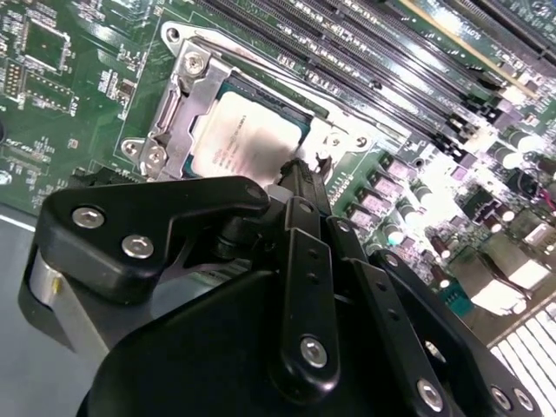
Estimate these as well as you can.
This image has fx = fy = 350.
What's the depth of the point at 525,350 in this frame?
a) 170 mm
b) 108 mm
a
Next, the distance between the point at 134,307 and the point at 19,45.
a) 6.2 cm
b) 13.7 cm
b
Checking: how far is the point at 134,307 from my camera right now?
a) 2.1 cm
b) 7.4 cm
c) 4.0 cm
b
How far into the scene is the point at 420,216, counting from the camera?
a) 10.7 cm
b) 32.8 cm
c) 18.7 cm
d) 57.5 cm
c
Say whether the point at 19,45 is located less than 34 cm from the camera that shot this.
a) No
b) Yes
b
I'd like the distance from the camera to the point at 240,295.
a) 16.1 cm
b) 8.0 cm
b
